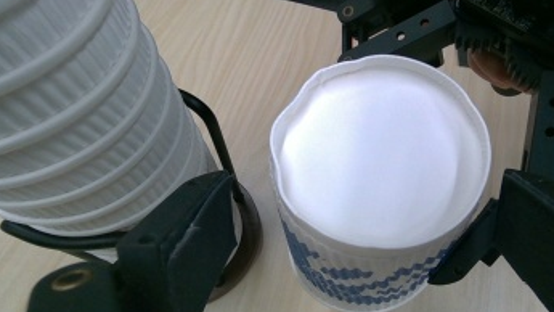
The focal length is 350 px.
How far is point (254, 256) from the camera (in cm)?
26.1
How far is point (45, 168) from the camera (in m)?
0.096
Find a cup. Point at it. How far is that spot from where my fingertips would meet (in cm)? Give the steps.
Where the fingertips would meet: pixel (363, 187), depth ≈ 11.2 cm
Cup: pixel (381, 148), depth ≈ 9.3 cm
Forward = object depth − fingertip depth = 9.3 − 11.2 = -1.9 cm
Right of the fingertips ≈ 0.3 cm
Down from the fingertips ≈ -1.1 cm
Distance = √(forward² + right² + down²) = √((-1.9)² + 0.3² + (-1.1)²) = 2.2 cm
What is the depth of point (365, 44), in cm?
14.0
